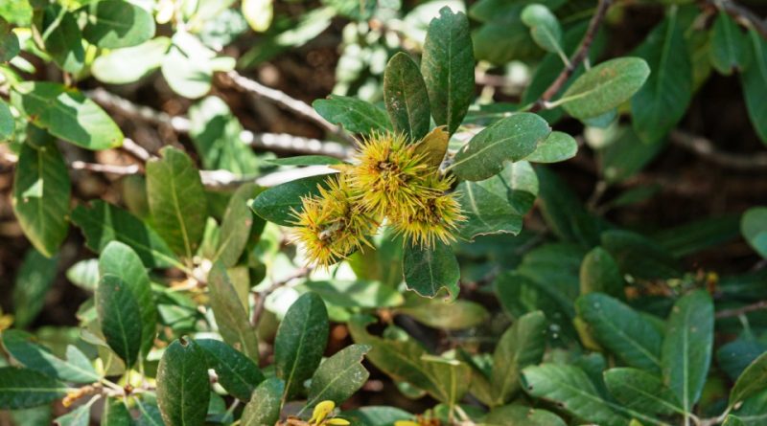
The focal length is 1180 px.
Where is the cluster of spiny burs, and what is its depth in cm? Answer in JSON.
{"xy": [378, 201], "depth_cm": 41.3}
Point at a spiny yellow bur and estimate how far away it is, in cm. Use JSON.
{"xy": [333, 224], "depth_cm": 42.0}
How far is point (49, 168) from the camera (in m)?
0.547
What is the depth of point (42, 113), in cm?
50.9
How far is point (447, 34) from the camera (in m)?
0.447
